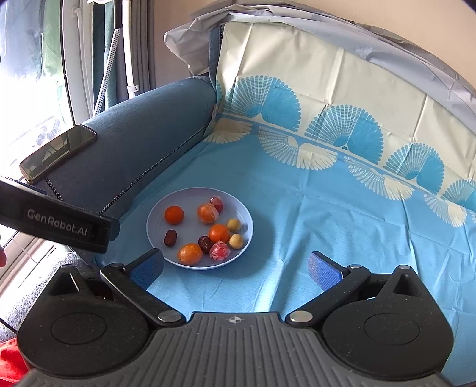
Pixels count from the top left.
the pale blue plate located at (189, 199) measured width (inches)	7.6
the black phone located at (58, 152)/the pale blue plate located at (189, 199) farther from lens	pale blue plate
